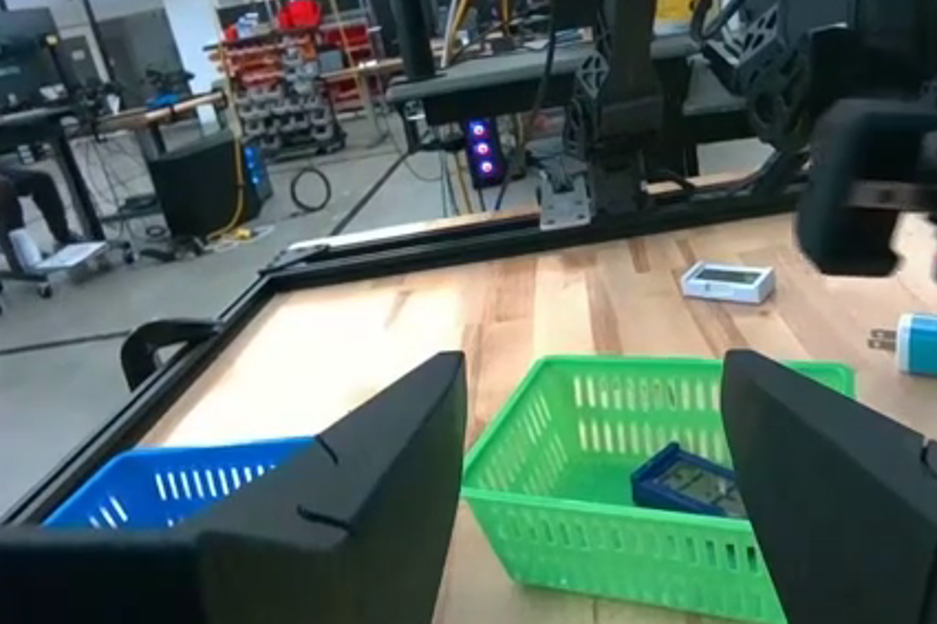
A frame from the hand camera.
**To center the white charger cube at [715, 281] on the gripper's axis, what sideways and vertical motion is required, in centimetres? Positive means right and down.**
[12.6, 15.0]

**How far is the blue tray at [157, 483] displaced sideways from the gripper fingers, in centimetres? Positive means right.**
-19.5

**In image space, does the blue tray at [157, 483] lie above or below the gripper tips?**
below

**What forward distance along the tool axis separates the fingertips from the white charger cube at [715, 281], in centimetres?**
40.3

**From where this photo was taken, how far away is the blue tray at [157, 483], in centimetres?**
34.8

